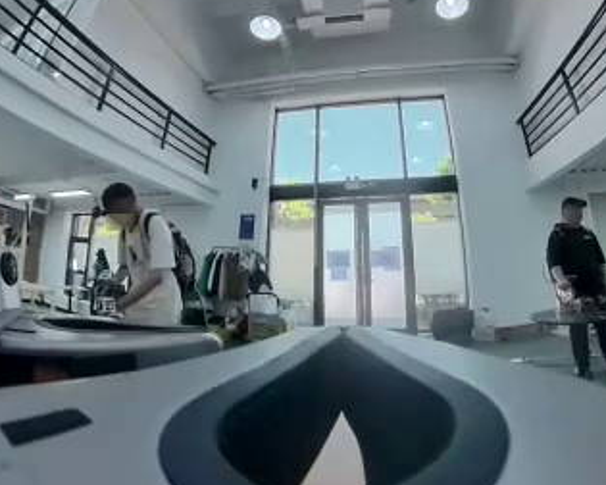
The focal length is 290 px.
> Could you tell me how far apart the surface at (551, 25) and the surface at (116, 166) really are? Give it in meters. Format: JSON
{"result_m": 6.580}
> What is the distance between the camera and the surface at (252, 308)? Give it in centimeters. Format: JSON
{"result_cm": 439.3}
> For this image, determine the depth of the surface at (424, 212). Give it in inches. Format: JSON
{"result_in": 191.3}
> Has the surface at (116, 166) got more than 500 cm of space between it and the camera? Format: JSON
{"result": false}
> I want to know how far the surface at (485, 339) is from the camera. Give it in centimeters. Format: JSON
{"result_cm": 399.8}
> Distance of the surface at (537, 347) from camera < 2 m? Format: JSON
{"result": false}
